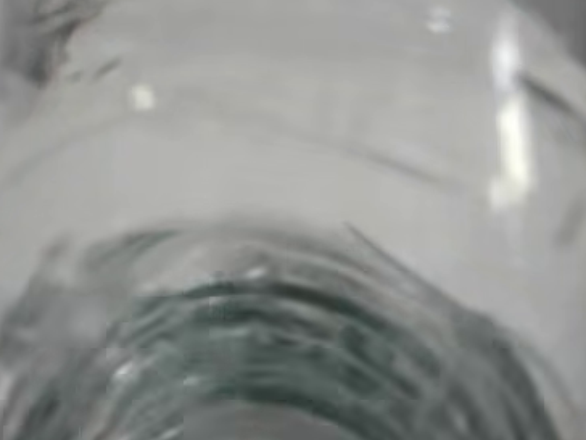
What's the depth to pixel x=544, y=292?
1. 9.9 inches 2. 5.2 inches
1. 9.9 inches

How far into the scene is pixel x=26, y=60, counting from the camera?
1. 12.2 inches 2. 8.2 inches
1. 12.2 inches

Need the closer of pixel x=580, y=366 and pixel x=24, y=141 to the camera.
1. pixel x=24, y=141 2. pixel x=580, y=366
2. pixel x=580, y=366

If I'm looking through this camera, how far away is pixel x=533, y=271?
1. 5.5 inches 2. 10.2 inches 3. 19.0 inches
2. 10.2 inches

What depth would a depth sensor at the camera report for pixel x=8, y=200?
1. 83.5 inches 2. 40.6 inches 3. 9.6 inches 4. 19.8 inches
3. 9.6 inches

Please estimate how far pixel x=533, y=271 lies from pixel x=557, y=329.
0.9 inches

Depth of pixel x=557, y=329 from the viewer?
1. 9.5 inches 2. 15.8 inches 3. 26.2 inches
1. 9.5 inches

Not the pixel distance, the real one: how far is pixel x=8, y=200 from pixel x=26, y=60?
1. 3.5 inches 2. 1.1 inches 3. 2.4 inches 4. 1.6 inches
1. 3.5 inches

